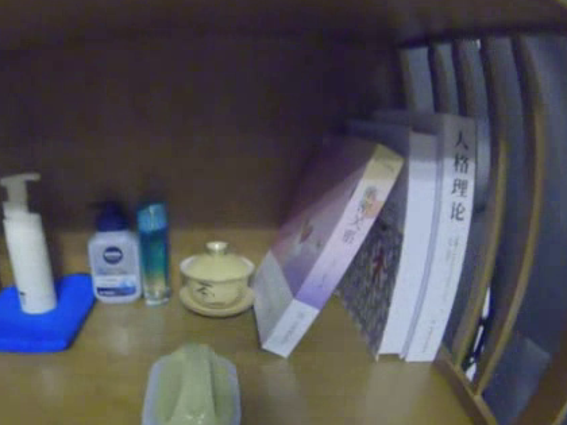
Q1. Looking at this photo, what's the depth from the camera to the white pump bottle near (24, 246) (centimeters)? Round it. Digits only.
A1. 41

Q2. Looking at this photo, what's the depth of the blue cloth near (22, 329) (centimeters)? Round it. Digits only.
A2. 36

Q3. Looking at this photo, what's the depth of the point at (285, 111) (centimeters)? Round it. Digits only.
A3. 50

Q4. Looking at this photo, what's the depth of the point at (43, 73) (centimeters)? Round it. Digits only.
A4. 44

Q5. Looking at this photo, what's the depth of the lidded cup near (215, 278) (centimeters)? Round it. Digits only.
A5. 45

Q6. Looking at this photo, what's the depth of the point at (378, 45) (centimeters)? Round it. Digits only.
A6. 50

